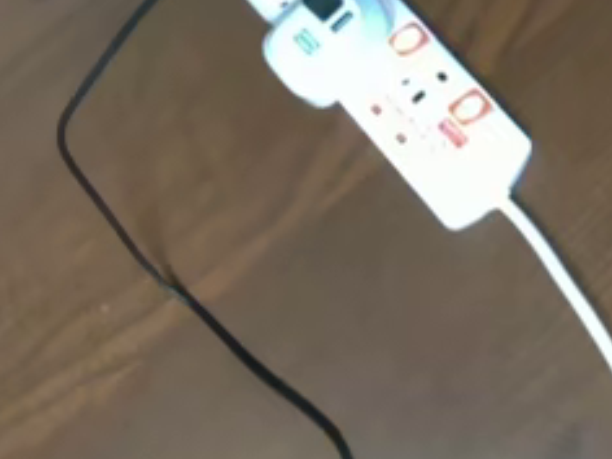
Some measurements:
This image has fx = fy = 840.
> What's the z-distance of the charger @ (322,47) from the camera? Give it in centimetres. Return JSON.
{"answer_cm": 45.9}
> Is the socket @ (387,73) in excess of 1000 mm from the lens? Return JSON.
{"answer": false}
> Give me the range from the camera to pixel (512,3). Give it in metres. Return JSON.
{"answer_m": 0.486}
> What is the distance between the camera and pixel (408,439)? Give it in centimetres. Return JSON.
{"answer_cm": 47.5}
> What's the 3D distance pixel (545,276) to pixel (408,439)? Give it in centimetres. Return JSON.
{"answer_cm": 12.0}
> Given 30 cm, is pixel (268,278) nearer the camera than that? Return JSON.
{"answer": false}
